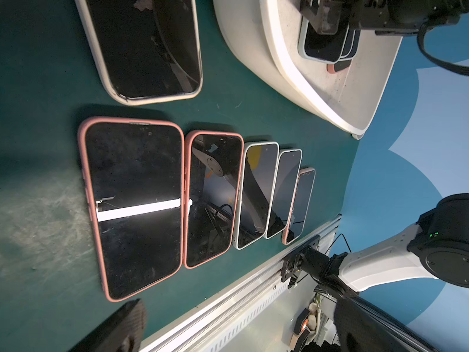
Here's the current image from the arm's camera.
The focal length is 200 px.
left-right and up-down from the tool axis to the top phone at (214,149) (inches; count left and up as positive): [1.1, 1.2]
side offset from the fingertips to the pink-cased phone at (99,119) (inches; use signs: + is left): 3.7
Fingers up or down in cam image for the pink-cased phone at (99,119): up
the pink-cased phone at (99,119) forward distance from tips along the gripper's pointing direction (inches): 2.9
